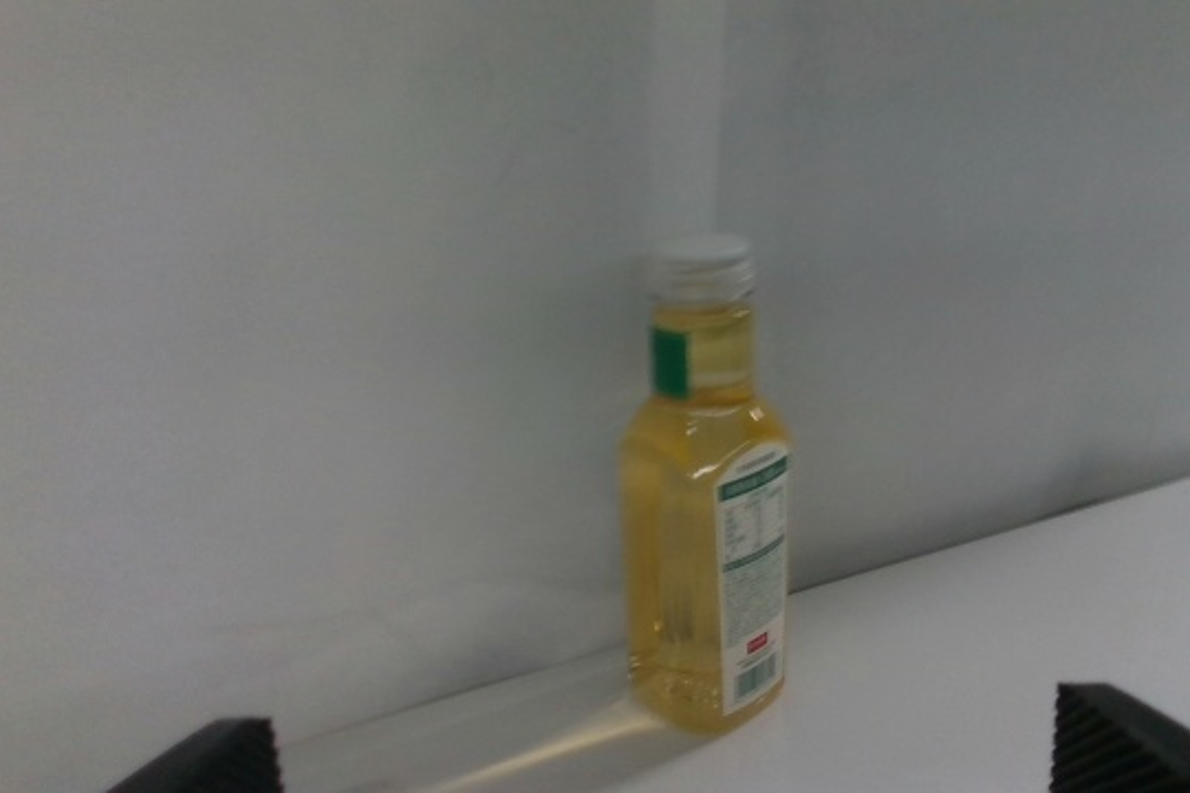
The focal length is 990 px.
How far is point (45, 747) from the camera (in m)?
0.35
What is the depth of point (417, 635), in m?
0.41
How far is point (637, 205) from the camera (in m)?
0.38
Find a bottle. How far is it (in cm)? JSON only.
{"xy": [704, 461], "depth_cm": 33.8}
